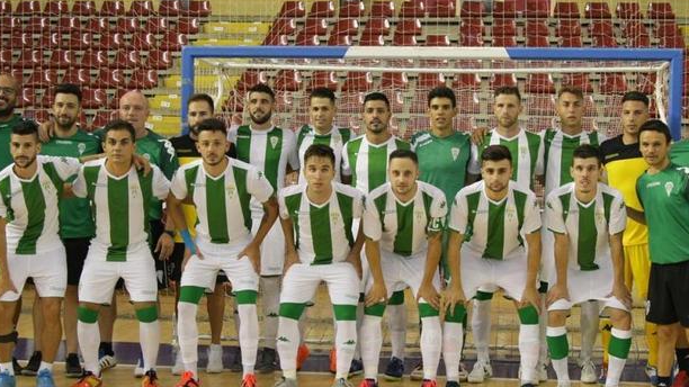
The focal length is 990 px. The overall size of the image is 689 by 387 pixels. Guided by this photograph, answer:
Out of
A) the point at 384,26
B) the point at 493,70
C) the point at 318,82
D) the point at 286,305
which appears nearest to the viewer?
the point at 286,305

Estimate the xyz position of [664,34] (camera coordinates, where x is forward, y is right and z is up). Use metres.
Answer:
(15.38, 4.96, 2.47)

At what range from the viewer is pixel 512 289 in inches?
245

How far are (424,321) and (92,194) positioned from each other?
2.28 meters

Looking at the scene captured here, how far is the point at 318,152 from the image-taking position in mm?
6119

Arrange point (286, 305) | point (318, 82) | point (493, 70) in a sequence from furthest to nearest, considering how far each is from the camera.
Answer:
point (318, 82)
point (493, 70)
point (286, 305)

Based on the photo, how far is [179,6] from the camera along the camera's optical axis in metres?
16.7

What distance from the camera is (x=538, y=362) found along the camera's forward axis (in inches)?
263

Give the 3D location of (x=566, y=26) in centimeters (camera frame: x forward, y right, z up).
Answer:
(1528, 342, 257)

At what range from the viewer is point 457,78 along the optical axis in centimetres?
1257

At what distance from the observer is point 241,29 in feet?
54.9

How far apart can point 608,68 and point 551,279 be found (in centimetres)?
242

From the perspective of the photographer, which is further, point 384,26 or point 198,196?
point 384,26

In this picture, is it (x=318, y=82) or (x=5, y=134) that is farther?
(x=318, y=82)

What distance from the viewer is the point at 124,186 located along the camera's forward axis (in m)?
6.37

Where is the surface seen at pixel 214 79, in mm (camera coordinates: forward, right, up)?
(12444, -1622, 1424)

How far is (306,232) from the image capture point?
6253 millimetres

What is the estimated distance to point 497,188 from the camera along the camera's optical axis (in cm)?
613

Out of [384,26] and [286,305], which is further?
[384,26]

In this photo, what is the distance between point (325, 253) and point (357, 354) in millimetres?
1259

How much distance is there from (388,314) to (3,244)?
2.59 m

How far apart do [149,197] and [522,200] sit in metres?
2.40

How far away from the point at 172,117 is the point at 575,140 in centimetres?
854
